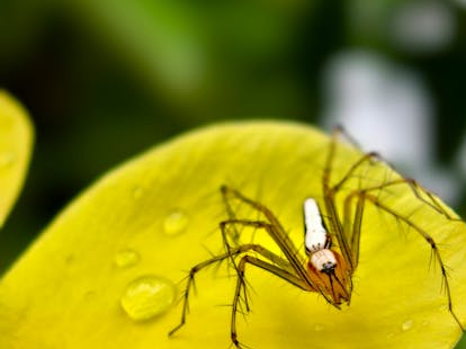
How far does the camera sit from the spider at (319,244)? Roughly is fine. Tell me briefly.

It's roughly 122 mm from the lens.

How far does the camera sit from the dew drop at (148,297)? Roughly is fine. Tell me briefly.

It's roughly 112 mm from the lens.

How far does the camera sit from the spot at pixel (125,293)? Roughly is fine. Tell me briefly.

It's roughly 113 mm from the lens.

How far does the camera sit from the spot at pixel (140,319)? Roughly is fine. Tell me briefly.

It's roughly 112 mm from the lens.

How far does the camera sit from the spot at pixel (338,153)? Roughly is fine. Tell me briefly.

It's roughly 114 mm from the lens.

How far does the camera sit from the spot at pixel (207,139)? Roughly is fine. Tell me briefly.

It's roughly 116 mm from the lens.

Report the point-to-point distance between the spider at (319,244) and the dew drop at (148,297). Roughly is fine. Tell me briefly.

Somewhere around 17 mm.

